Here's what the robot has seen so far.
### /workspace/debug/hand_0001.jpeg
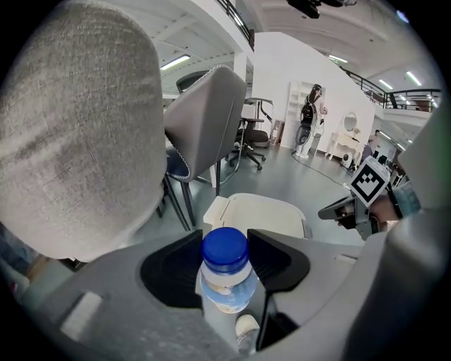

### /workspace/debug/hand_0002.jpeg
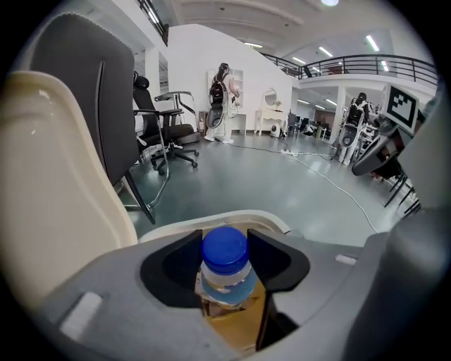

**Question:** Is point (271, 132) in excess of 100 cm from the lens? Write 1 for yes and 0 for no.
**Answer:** 1

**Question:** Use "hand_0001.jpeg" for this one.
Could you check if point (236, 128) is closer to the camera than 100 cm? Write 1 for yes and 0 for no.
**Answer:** 1

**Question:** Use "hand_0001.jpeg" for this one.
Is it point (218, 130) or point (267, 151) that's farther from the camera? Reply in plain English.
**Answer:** Point (267, 151) is farther.

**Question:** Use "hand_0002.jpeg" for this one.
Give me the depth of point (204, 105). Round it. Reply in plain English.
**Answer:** The camera is 279 cm from point (204, 105).

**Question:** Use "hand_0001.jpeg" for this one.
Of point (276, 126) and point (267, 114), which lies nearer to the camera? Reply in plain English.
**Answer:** point (267, 114)

